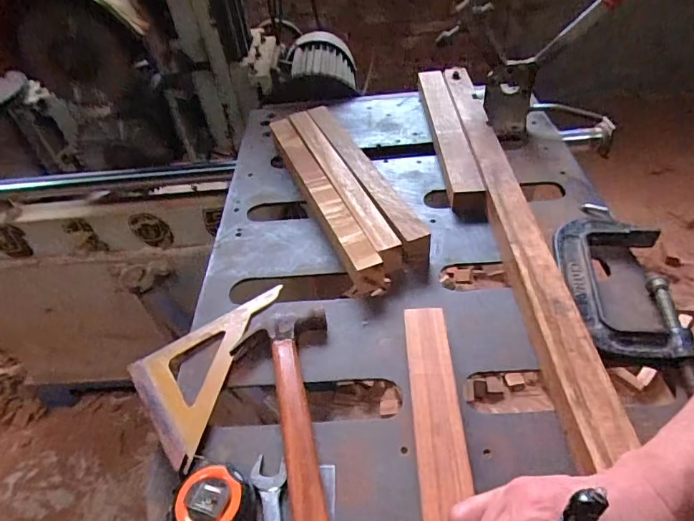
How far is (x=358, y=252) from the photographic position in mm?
522

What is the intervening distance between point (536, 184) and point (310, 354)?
399 mm

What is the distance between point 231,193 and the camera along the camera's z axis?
2.272ft

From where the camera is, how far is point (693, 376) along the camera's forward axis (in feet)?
1.343

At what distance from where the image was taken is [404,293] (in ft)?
1.713

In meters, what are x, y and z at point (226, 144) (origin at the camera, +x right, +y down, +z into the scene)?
(-0.277, -0.267, 1.064)

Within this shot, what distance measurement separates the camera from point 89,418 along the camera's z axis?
1.333 meters

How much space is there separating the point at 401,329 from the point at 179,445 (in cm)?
24.1

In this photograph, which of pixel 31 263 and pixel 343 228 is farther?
pixel 31 263

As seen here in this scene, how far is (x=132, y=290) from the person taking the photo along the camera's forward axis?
0.962 meters

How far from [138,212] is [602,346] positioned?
0.841 metres

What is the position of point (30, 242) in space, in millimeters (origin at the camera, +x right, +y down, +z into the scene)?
(-668, -38, 977)

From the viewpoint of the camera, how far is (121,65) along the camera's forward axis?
32.69 inches

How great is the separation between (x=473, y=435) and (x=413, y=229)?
0.237m

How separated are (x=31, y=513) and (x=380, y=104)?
4.288ft

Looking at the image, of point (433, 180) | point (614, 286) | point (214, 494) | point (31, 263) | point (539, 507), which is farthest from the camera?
point (31, 263)

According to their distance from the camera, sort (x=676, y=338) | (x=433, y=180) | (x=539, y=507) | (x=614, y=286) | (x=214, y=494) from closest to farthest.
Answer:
(x=539, y=507)
(x=214, y=494)
(x=676, y=338)
(x=614, y=286)
(x=433, y=180)

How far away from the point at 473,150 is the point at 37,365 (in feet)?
4.079

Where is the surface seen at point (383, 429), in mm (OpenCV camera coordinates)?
(33, 154, 422)

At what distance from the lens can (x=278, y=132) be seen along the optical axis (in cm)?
72.9

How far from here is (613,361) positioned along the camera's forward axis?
0.441 m

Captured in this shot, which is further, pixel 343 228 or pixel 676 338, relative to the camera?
pixel 343 228

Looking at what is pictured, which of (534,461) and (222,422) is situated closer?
(534,461)
